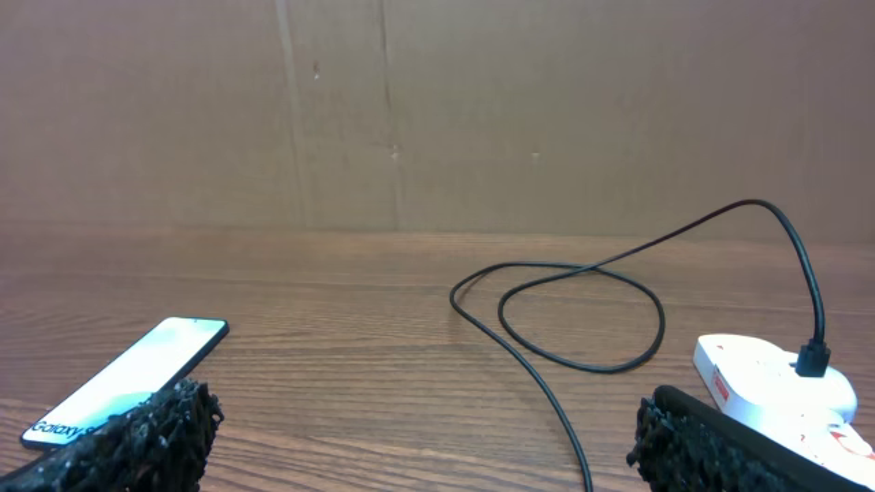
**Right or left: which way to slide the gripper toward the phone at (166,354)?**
Left.

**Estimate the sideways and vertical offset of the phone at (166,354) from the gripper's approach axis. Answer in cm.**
Left 24.7 cm, down 18.8 cm.

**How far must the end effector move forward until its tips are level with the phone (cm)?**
~25.1 cm.

